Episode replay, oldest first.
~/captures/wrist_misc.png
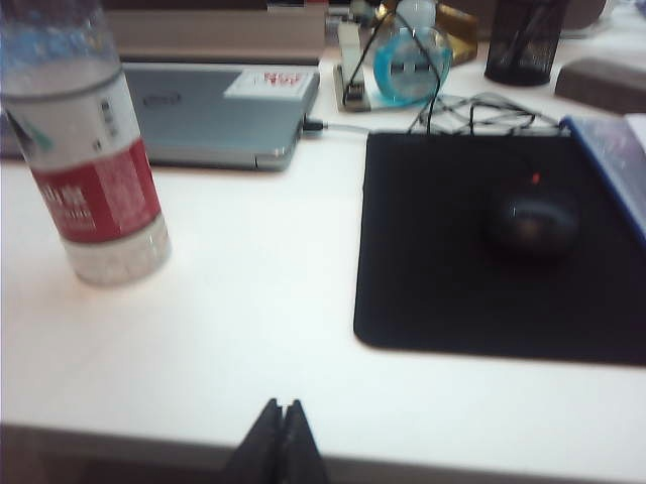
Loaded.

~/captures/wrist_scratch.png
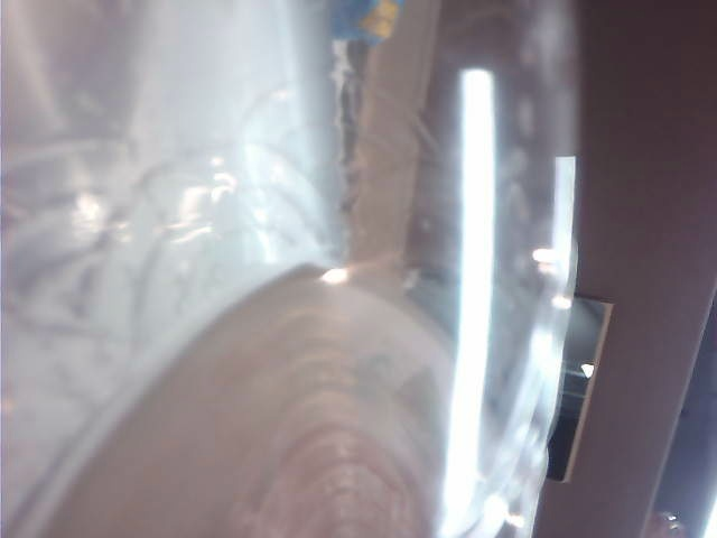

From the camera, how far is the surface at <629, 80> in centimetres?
Approx. 47.5 cm
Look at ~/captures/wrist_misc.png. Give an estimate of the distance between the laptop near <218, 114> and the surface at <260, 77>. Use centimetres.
Approx. 12.0 cm
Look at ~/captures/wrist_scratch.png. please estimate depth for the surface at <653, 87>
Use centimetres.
Approx. 46.9 cm
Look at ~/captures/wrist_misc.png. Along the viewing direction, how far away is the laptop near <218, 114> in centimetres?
Approx. 47.5 cm
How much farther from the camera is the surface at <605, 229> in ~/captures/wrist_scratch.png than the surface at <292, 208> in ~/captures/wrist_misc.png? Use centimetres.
12.3 cm
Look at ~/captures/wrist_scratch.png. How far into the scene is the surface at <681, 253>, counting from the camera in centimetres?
Approx. 48.4 cm
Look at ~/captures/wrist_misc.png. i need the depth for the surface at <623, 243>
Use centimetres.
Approx. 32.2 cm
